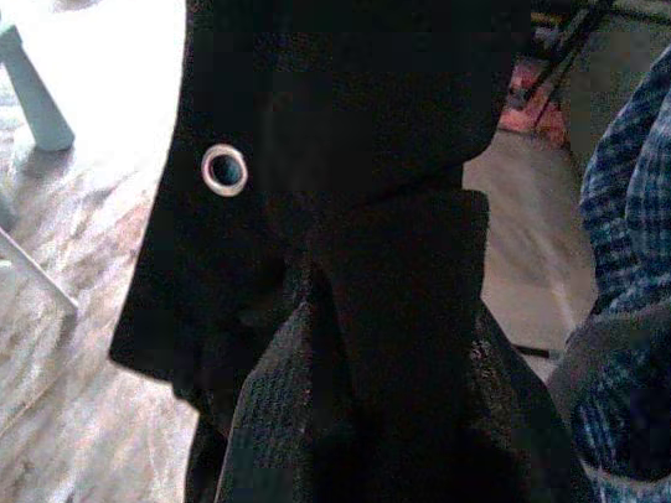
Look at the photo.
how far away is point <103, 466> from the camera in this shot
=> About 720 millimeters.
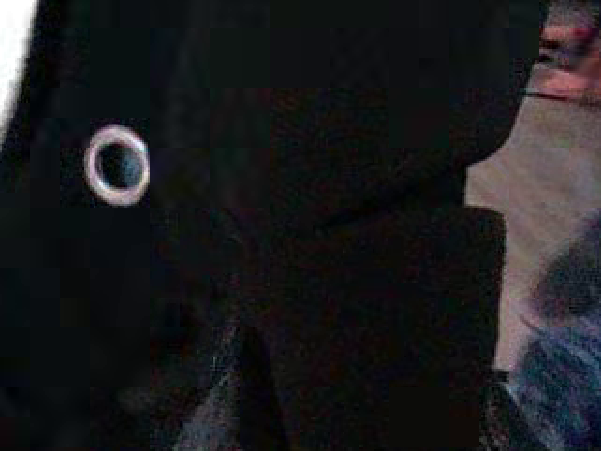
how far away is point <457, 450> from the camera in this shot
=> About 59 millimeters.
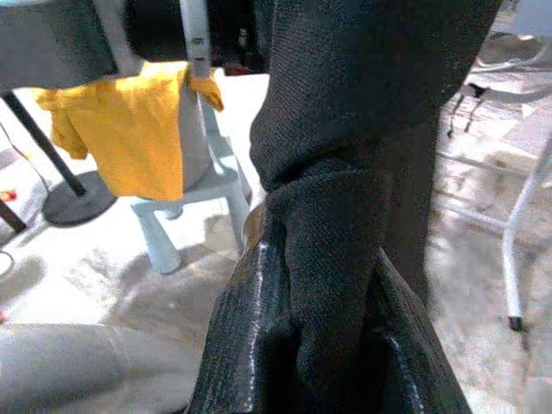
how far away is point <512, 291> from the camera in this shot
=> About 847 millimeters.
